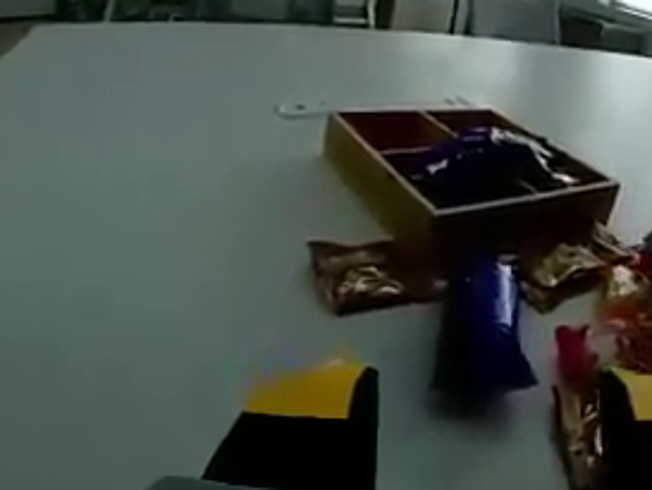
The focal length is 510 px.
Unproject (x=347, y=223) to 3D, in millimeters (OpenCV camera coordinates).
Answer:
(17, -17, 396)

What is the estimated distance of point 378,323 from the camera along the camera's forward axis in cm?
30.0

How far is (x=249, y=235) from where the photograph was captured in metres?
0.370

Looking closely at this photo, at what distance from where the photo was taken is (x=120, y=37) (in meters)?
0.855

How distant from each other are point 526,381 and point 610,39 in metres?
2.569

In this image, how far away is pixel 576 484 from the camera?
19.7cm

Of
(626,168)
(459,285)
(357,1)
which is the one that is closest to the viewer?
(459,285)

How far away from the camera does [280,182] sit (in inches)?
17.46

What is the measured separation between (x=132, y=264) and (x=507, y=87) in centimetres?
73.0

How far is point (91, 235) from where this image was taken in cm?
34.6

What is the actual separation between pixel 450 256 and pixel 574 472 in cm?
18.0

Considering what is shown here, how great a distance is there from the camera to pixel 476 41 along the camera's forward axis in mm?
1180

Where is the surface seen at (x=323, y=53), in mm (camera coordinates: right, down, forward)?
(-14, -342, 872)

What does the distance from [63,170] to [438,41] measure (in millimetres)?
984

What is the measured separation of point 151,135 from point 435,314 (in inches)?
13.92

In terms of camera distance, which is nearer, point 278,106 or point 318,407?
point 318,407

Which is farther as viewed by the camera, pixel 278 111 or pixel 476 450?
pixel 278 111

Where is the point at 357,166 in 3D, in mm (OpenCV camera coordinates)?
(27, -68, 433)

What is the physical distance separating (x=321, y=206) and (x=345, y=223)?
30 millimetres

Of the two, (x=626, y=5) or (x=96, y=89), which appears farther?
(x=626, y=5)

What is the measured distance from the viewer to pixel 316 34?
1.026 metres

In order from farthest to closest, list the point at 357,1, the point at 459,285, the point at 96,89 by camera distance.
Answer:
the point at 357,1 → the point at 96,89 → the point at 459,285

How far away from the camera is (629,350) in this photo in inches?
9.79
